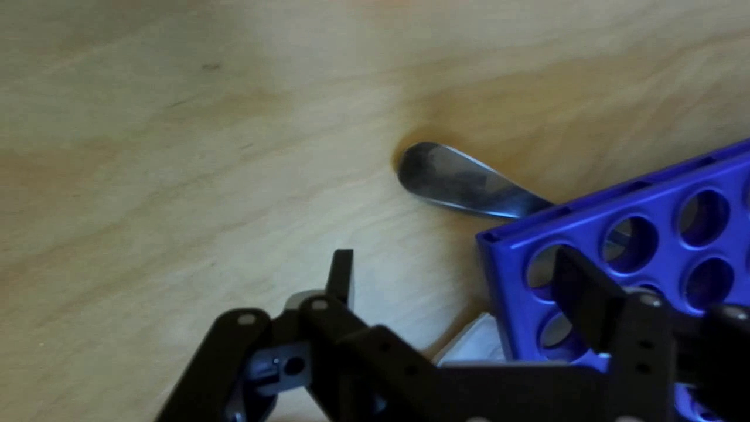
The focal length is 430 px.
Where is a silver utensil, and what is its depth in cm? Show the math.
Pixel: (463, 178)
Opposite edges: (466, 211), (483, 163)
Apparent size = sqrt((483 - 466)^2 + (211 - 163)^2) = 51 px
Actual size: about 2.3 cm
Depth = focal length * actual size / apparent size = 430 * 2.3 / 51 = 19.4 cm
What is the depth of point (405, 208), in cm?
19.3
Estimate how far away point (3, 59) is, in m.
0.150
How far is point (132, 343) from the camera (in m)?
0.196
